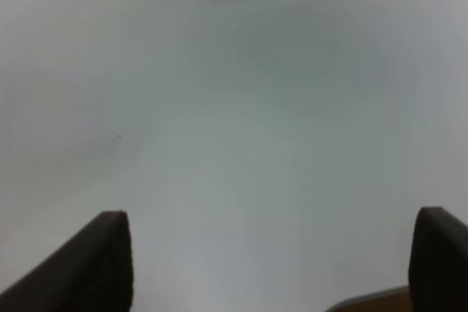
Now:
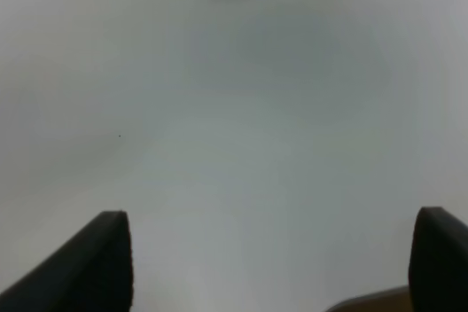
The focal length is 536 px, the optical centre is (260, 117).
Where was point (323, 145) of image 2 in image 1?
[322, 145]
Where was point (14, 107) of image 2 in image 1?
[14, 107]
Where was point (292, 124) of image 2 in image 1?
[292, 124]
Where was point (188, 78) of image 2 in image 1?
[188, 78]
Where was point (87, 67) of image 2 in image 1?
[87, 67]
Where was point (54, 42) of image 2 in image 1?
[54, 41]
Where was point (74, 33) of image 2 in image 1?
[74, 32]
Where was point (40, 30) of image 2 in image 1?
[40, 29]
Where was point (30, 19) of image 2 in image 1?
[30, 19]
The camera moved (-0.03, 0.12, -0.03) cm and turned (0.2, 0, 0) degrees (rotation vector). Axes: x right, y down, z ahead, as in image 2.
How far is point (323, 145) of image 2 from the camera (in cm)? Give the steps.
Same point in image 1: (322, 145)
Lens distortion: small
Without the rotation = (322, 145) rotated by (-0.2, 0, 0) degrees = (322, 147)
Parallax in y = 147 - 145 = 2 px, too small to triangulate
Depth ≈ 41.2 cm
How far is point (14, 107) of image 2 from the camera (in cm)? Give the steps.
Same point in image 1: (14, 107)
Lens distortion: small
Without the rotation = (14, 107) rotated by (-0.2, 0, 0) degrees = (14, 109)
Parallax in y = 109 - 107 = 2 px, too small to triangulate
Depth ≈ 41.9 cm
